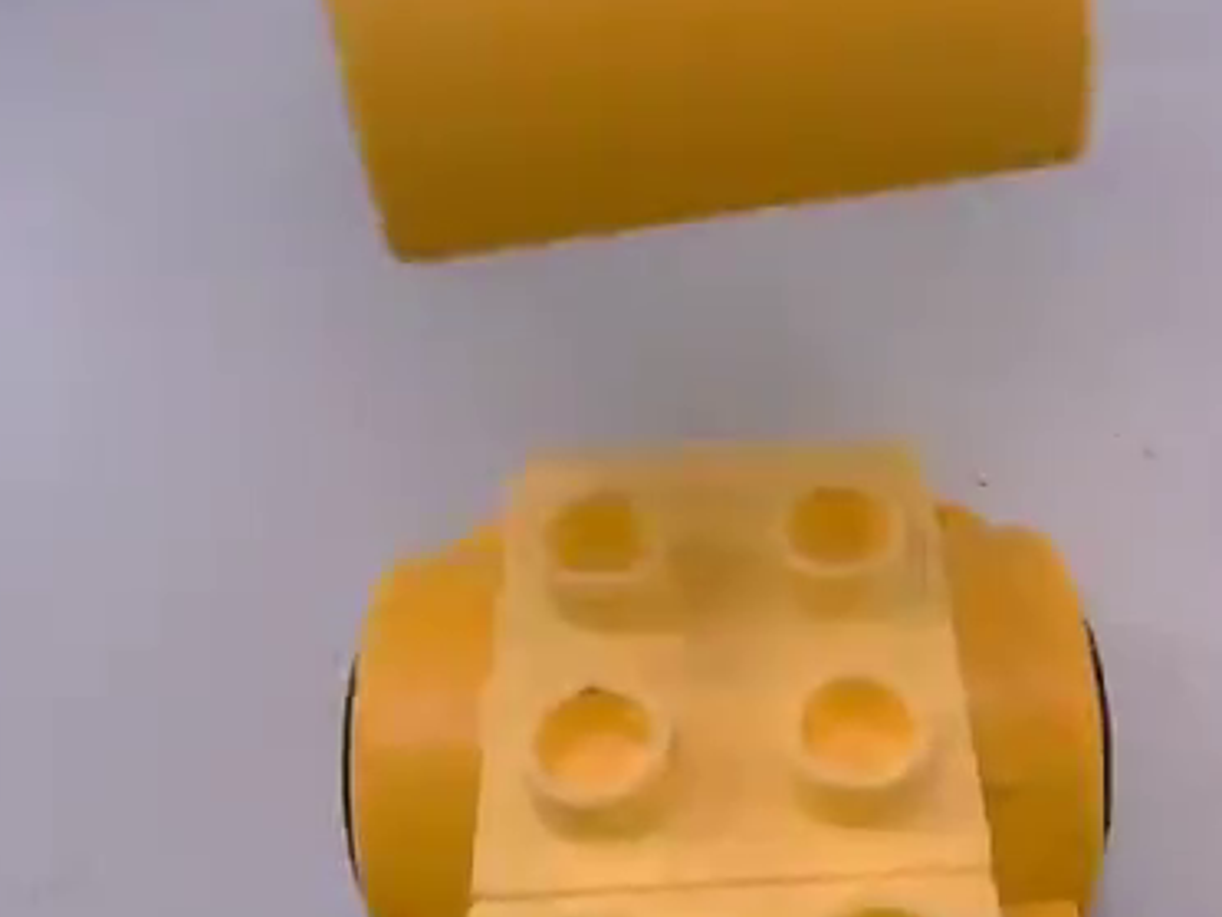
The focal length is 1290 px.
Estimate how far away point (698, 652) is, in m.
0.087
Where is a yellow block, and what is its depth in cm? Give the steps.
Pixel: (638, 14)
Endpoints: (336, 29), (1085, 29)
Apparent span = 1085 − 336 = 749 px
Real span ≈ 3.2 cm
Depth = focal length × real span ÷ apparent span = 1290 × 3.2 ÷ 749 = 5.5 cm
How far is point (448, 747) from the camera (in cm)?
9.2
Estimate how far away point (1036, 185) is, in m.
0.188
